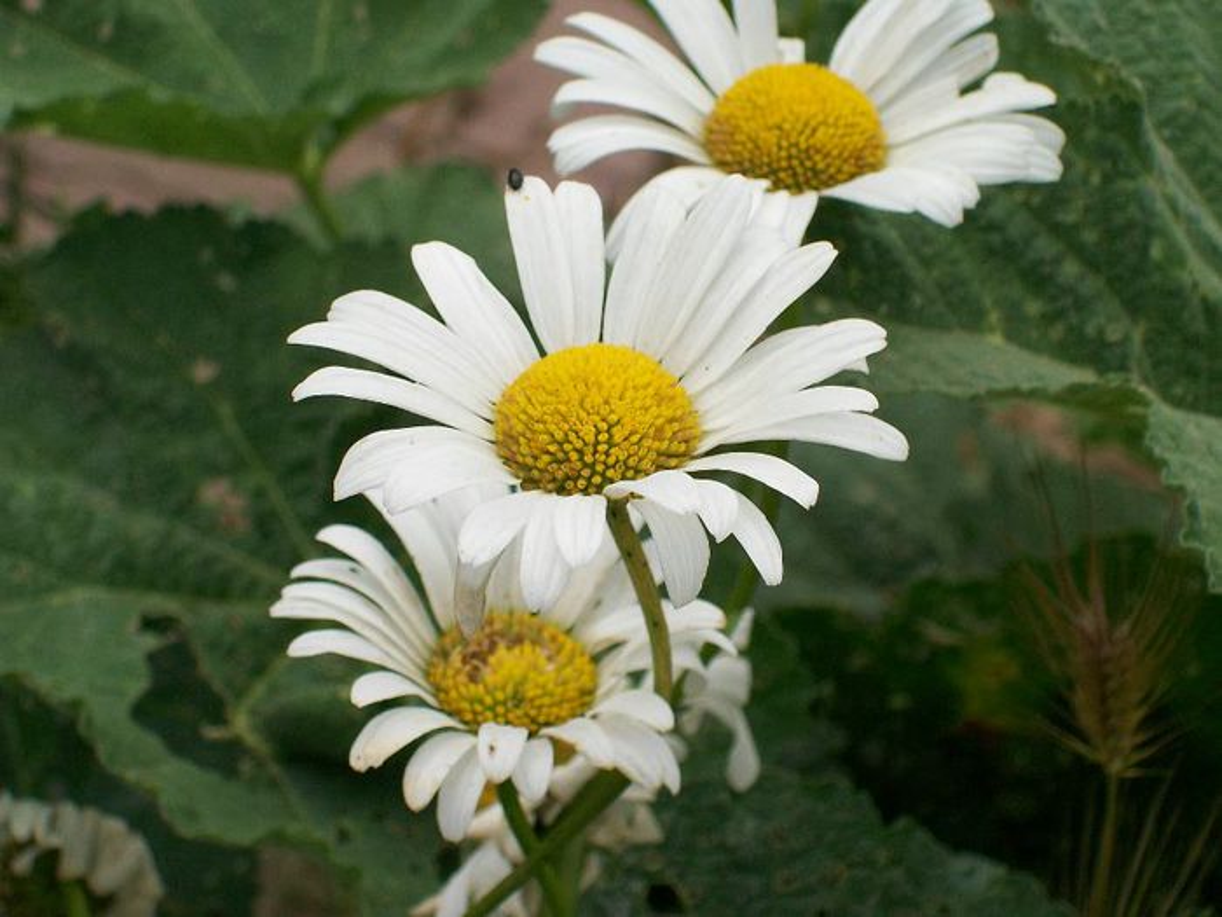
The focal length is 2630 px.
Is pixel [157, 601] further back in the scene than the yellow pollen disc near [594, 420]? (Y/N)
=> Y
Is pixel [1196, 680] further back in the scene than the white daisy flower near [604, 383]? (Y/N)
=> Y
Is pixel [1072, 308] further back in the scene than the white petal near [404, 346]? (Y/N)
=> Y
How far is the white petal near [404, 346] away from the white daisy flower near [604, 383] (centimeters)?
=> About 2.1 centimeters
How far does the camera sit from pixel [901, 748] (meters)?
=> About 0.398 meters
